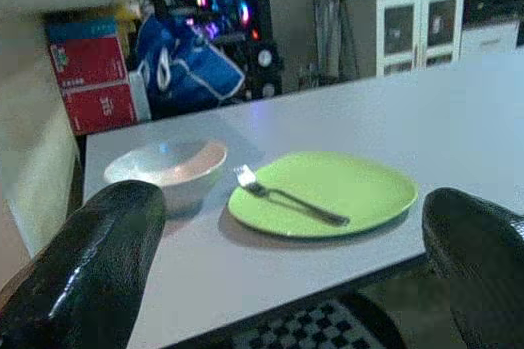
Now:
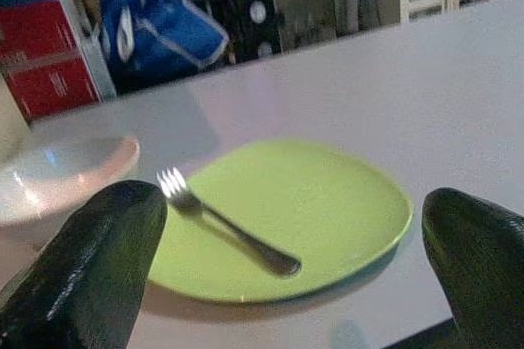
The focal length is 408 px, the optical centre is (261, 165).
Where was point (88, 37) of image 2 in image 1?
[134, 69]
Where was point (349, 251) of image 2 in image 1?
[379, 212]
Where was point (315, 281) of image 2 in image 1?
[362, 225]
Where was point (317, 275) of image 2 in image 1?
[359, 225]
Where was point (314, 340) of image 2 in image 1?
[367, 252]
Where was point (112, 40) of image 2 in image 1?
[152, 73]
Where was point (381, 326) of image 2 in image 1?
[405, 245]
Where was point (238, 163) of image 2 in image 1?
[286, 165]
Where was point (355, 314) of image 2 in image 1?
[389, 240]
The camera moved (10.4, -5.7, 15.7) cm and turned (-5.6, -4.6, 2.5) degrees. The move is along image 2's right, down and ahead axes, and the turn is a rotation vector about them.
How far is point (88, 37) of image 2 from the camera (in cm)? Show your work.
In image 1: (134, 69)
Lens distortion: small
Without the rotation = (134, 69) rotated by (5.6, 4.6, -2.5) degrees = (161, 33)
Parallax in x = 161 - 88 = 73 px
Pixels from centre = 161 - 261 = -100 px
Depth = (focal length * move right - pixels from centre * move ahead) / parallax = (408 * 10.4 - (-100) * 15.7) / 73 = (4243.2 - (-1570)) / 73 = 5813.2 / 73 = 79.6 cm
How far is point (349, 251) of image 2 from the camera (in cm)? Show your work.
In image 1: (379, 212)
Lens distortion: small
Without the rotation = (379, 212) rotated by (5.6, 4.6, -2.5) degrees = (416, 167)
Parallax in y = 167 - 251 = -84 px
Pixels from centre = 167 - 165 = 2 px
Depth = (focal length * move down - pixels from centre * move ahead) / parallax = (408 * (-5.7) - 2 * 15.7) / (-84) = (-2325.6 - 31.4) / (-84) = -2357 / (-84) = 28.1 cm
